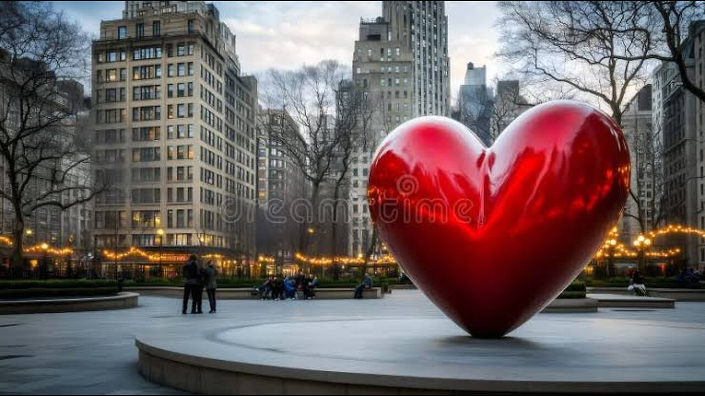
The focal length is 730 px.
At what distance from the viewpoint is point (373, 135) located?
6656cm

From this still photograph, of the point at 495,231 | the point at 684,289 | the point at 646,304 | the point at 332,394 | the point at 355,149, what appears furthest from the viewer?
the point at 355,149

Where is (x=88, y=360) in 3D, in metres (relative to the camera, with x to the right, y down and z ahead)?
(-4.57, 2.82, 12.67)

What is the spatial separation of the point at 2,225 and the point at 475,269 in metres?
69.4

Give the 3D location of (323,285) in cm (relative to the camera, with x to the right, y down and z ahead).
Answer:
(-171, 520, 4328)

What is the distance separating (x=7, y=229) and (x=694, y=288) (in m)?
62.4

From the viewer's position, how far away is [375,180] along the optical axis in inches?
481

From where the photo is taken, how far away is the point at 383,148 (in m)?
12.2

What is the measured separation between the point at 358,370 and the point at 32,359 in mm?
7516

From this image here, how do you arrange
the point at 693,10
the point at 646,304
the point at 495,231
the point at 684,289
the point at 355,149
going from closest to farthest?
the point at 495,231
the point at 693,10
the point at 646,304
the point at 684,289
the point at 355,149

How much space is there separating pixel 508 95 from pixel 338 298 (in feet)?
64.3

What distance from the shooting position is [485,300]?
11336mm

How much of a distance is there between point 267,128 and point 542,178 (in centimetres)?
4715

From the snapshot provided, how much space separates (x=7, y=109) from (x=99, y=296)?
42.2 ft

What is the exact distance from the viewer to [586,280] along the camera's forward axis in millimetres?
47719

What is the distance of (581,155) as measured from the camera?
35.6 ft

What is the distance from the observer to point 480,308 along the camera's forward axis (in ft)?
38.0

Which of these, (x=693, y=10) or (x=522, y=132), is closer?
(x=522, y=132)

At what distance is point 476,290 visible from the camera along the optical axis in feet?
37.0

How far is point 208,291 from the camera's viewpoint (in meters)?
25.0

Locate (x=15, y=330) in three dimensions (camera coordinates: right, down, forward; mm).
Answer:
(-8803, 3456, 19094)

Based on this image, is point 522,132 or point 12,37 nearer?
point 522,132

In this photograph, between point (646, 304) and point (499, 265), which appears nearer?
point (499, 265)
